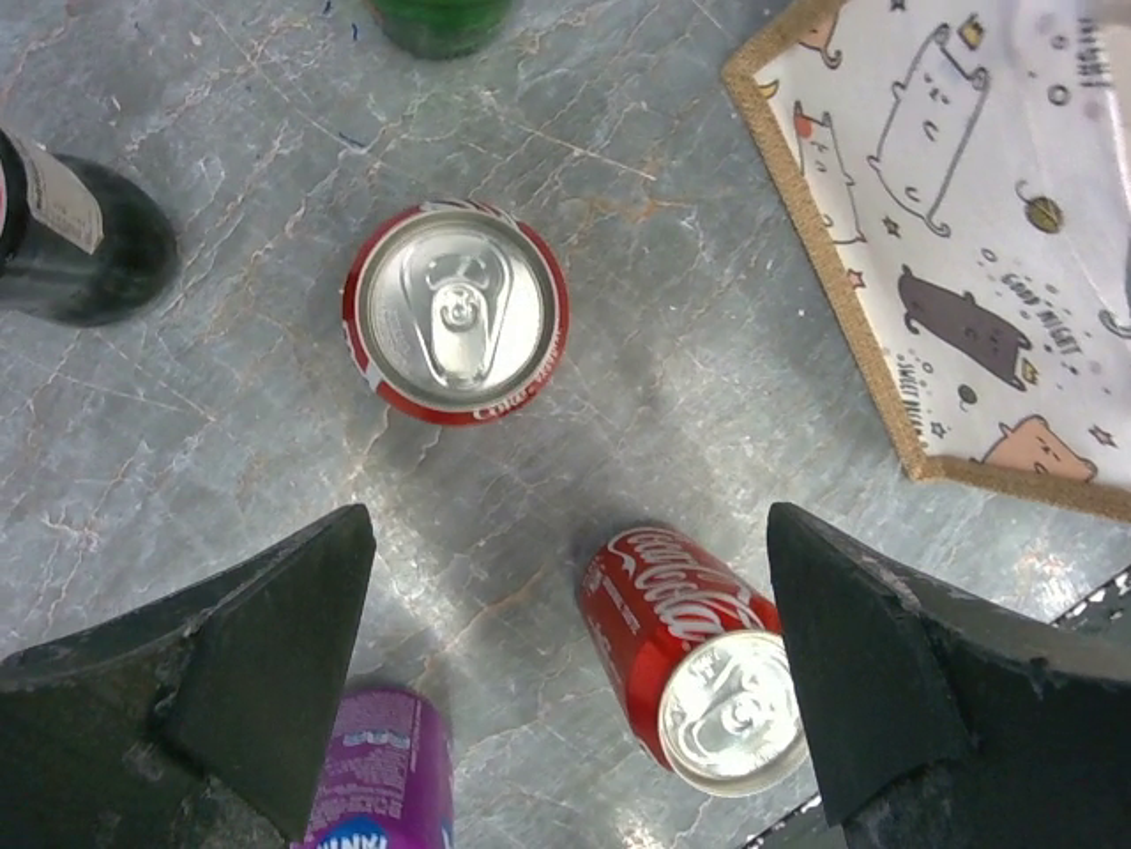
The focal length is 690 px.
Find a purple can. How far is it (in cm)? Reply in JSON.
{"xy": [382, 796], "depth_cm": 22.8}
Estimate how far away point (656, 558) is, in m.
0.27
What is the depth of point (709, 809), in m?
0.34
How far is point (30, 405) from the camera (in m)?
0.27
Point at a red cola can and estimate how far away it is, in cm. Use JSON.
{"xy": [684, 635], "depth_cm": 21.2}
